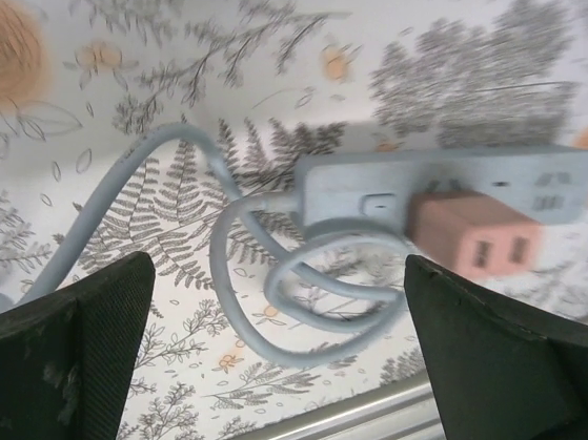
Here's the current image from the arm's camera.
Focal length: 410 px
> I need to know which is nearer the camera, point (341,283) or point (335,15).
point (335,15)
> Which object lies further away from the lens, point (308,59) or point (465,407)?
point (308,59)
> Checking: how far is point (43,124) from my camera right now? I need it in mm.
about 178 millimetres
